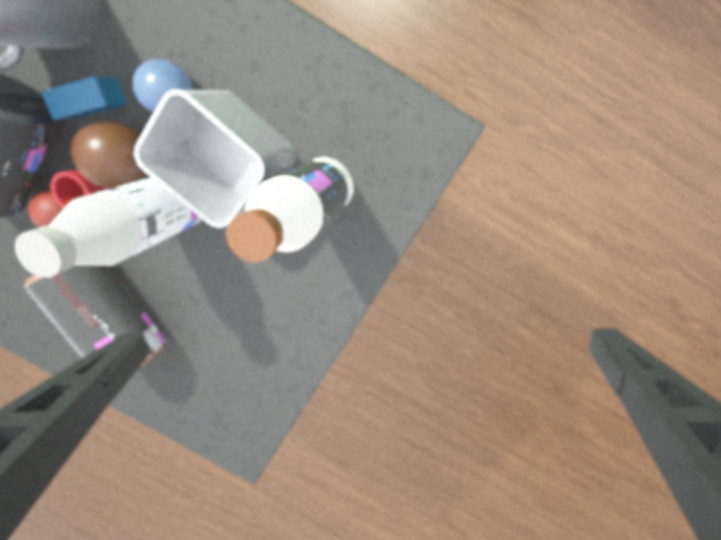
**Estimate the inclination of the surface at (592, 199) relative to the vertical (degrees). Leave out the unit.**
90

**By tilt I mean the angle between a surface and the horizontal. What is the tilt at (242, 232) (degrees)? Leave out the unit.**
0

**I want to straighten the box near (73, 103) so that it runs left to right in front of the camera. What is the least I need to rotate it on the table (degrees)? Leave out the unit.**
14

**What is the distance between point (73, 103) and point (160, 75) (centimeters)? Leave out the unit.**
9.5

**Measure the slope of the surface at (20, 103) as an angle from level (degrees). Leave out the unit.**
90

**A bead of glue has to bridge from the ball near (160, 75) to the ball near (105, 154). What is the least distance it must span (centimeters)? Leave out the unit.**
2.7

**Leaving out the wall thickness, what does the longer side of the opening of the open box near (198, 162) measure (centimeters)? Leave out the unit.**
8.3

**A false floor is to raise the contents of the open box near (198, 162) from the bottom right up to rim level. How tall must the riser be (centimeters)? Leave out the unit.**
6.5

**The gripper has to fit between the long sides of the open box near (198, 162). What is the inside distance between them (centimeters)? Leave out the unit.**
6.7

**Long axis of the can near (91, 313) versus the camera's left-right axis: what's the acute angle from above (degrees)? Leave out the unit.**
60

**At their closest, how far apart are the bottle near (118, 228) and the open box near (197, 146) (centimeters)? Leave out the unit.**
1.6

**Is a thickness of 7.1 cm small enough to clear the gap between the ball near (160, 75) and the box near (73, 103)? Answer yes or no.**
No

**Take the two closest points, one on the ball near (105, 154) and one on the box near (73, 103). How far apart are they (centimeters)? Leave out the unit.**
1.0

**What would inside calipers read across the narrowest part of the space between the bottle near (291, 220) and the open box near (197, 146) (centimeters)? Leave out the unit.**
0.9

